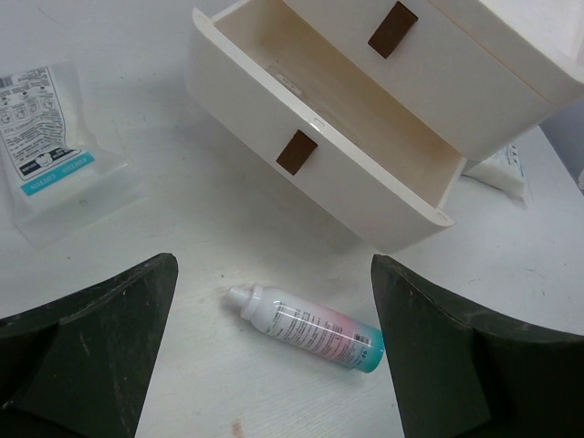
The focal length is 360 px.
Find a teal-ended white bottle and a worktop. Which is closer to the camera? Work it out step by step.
Teal-ended white bottle: at (306, 327), depth ≈ 32.4 cm
Worktop: at (165, 219), depth ≈ 36.1 cm
Depths: 32.4 < 36.1
Answer: teal-ended white bottle
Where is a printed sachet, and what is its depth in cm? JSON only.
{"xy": [46, 137], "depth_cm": 30.4}
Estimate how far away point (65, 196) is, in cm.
31.5
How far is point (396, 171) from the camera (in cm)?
38.2
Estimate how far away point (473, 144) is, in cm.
31.4
